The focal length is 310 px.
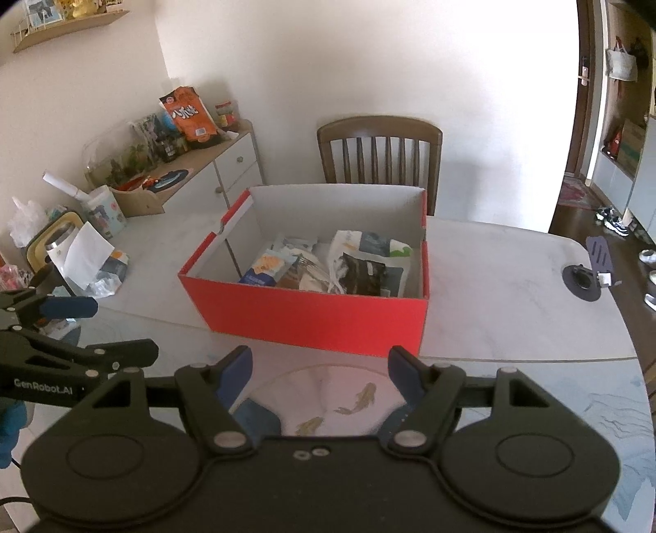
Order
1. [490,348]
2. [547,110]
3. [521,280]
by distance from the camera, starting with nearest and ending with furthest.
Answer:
[490,348] < [521,280] < [547,110]

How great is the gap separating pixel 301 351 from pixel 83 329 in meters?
0.430

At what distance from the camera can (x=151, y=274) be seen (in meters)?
0.526

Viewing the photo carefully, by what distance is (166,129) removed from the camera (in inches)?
39.01

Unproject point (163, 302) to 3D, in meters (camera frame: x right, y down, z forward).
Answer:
(-0.267, 0.037, 0.464)

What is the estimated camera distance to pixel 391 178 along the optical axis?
3.683ft

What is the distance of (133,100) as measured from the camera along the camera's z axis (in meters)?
0.845

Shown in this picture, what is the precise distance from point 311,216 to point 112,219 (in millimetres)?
571

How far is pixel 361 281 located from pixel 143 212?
2.228 feet

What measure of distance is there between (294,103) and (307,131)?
0.416ft

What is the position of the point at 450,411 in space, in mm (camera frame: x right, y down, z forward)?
(33, 33, 68)

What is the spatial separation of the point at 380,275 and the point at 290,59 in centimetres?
96.7

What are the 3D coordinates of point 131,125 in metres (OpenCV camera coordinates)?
(-0.670, -0.546, 0.818)

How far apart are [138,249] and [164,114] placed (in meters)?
0.732

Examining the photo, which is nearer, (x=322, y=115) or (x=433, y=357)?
(x=433, y=357)

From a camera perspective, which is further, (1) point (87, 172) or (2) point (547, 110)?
(2) point (547, 110)

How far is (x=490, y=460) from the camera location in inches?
1.77

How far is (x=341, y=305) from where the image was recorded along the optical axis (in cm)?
28.6

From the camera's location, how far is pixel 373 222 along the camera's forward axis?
0.453 metres

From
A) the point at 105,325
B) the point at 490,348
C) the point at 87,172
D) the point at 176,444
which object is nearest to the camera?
the point at 176,444

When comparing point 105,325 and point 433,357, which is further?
point 105,325

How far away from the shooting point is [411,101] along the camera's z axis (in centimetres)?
91.2

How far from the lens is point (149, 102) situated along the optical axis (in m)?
0.929
